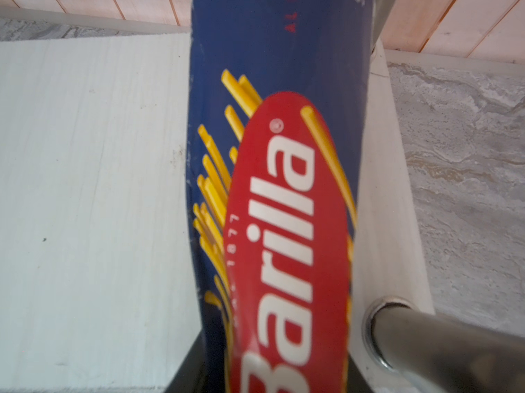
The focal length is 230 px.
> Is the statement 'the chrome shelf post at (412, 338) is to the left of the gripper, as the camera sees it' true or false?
false
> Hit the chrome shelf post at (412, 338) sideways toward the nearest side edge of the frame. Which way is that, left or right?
right
